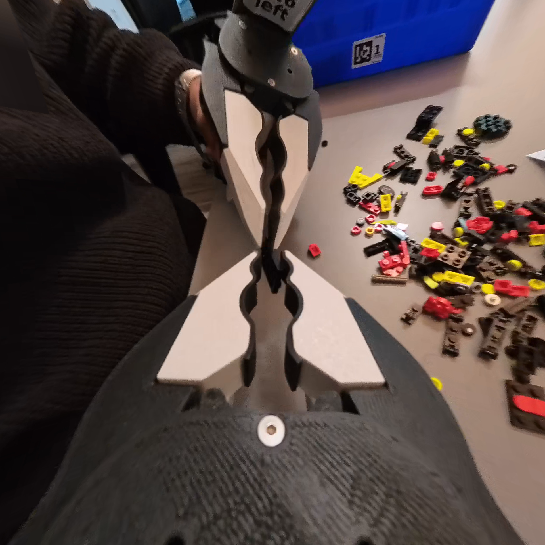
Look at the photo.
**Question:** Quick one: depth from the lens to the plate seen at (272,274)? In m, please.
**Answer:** Roughly 0.139 m from the viewpoint.

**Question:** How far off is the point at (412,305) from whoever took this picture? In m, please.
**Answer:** About 0.169 m from the camera.

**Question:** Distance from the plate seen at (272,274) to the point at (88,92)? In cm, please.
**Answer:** Roughly 30.8 cm.

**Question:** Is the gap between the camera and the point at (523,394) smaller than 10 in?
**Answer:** yes

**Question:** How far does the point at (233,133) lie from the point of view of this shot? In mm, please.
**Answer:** The point at (233,133) sits about 144 mm away.

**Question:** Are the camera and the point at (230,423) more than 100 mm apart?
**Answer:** no

